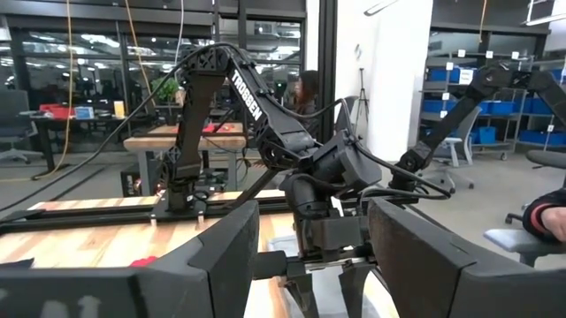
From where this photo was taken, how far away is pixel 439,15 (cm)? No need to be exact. 500 centimetres
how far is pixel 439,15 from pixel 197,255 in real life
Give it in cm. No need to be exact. 620 centimetres
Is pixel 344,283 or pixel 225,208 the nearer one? pixel 344,283
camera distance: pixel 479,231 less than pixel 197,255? no
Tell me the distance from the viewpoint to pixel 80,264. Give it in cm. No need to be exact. 51 centimetres
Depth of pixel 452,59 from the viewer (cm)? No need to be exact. 507 centimetres
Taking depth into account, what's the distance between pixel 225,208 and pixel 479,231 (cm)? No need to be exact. 266 centimetres
